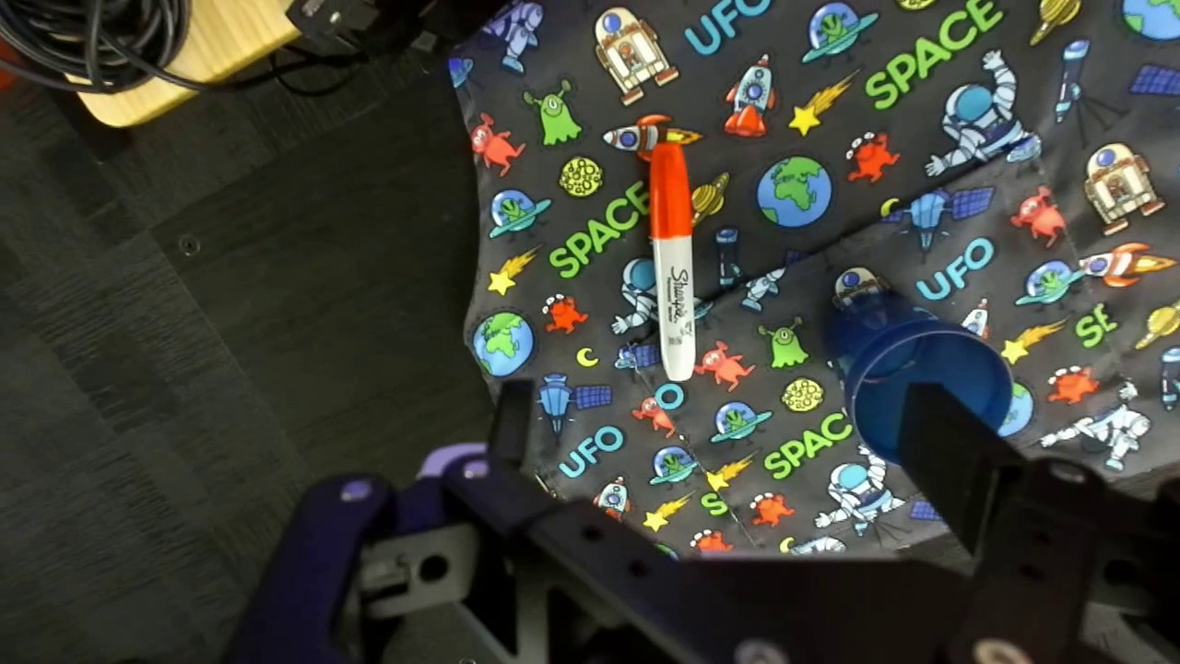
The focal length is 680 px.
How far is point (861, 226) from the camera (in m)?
0.376
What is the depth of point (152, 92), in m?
0.405
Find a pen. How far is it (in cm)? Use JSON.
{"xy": [676, 304], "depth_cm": 38.7}
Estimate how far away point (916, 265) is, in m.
0.376
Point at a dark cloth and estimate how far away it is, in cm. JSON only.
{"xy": [811, 295], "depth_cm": 39.2}
